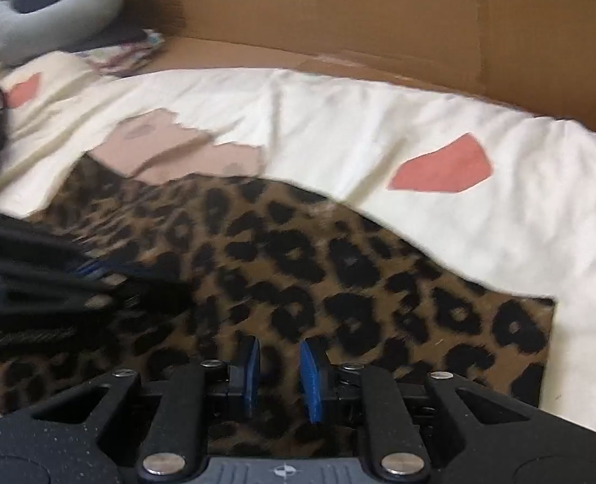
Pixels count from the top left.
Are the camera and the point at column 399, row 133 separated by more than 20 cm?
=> Yes
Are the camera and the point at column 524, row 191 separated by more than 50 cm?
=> No
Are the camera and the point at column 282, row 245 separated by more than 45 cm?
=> No
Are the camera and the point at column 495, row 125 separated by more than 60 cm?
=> No
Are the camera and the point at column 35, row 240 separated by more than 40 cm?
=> No
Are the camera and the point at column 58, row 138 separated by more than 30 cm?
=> Yes
